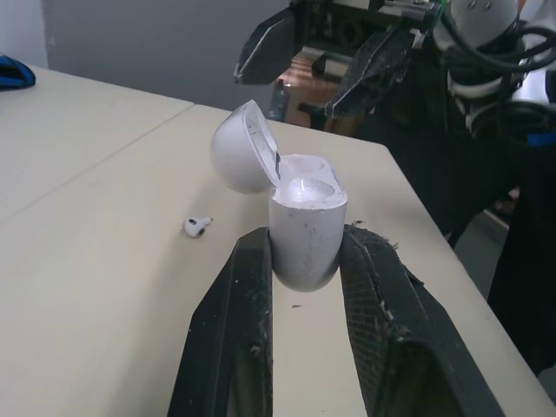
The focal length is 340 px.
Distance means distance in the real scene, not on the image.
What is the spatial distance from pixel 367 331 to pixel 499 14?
270 millimetres

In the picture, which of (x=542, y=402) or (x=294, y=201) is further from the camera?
(x=542, y=402)

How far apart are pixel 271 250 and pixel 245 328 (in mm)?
33

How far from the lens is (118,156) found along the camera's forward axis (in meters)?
0.39

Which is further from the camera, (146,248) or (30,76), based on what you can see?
(30,76)

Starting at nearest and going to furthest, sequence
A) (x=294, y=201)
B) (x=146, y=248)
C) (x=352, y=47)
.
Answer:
(x=294, y=201), (x=352, y=47), (x=146, y=248)

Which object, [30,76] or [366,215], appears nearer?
[366,215]

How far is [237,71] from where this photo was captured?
0.14 meters

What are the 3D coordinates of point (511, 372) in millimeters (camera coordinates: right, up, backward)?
(156, -110, -226)

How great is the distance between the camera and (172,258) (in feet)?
0.84

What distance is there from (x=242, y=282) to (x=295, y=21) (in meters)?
0.16

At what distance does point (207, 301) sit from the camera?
0.07 m

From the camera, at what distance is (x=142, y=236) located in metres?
0.27

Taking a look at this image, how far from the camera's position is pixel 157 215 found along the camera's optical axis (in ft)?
0.98

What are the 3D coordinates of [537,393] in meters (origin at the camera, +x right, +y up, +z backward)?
(0.164, -0.117, -0.214)

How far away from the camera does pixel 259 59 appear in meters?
0.15

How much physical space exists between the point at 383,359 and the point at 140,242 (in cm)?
24.0

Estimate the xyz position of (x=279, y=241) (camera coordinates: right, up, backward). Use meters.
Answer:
(0.000, -0.008, -0.088)

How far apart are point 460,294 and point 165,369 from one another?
0.24 meters

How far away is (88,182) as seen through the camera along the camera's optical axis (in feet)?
1.09

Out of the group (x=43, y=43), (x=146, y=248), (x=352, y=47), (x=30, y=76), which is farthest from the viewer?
(x=43, y=43)

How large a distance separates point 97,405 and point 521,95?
1.171ft

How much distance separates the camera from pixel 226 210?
32.7cm
